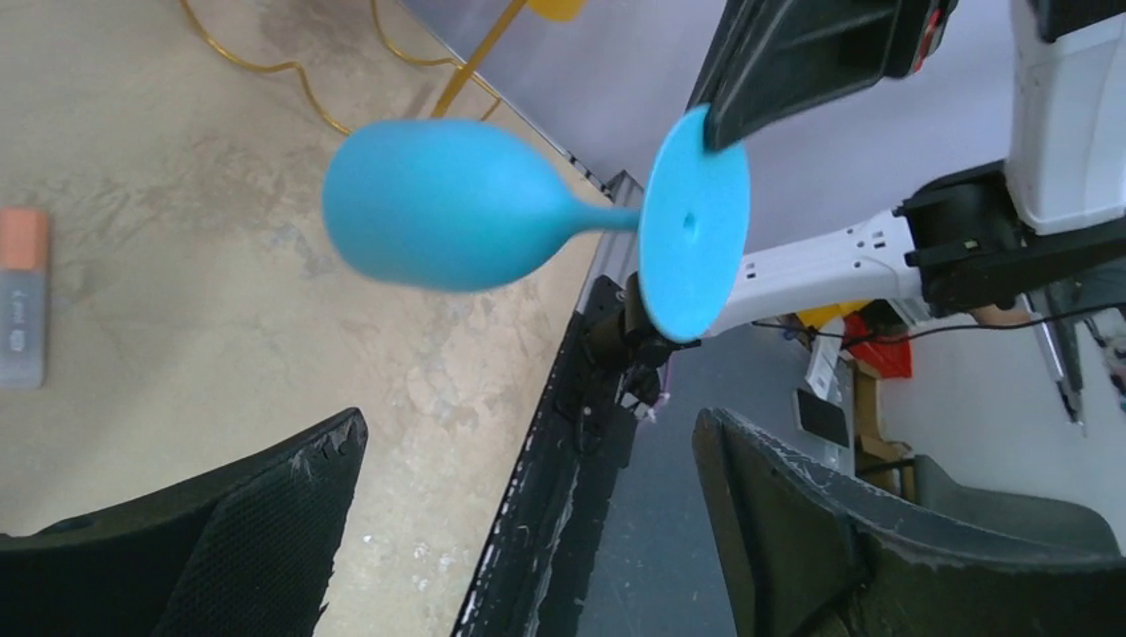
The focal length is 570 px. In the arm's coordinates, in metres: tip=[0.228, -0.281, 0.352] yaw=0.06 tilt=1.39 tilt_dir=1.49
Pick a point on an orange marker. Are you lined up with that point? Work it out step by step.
Orange marker: at (29, 364)
Where the gripper would land, going straight down: (256, 555)
Offset right in the picture ≈ -0.152 m
Offset up in the picture ≈ 0.093 m
Picture right, in the arm's axes = (cos(yaw), sin(yaw)) = (cos(0.06), sin(0.06)) = (0.998, 0.060)
Picture up, in the arm's axes = (-sin(yaw), cos(yaw)) = (-0.060, 0.998)
Move = offset right · picture right + offset up · picture up = -0.152 · (0.998, 0.060) + 0.093 · (-0.060, 0.998) = (-0.157, 0.084) m
New position = tip + move = (0.228, -0.281) + (-0.157, 0.084) = (0.071, -0.197) m
Distance to move = √((-0.157)² + 0.084²) = 0.178 m
Lined up (within 0.02 m)? 0.178 ≥ 0.02, so no
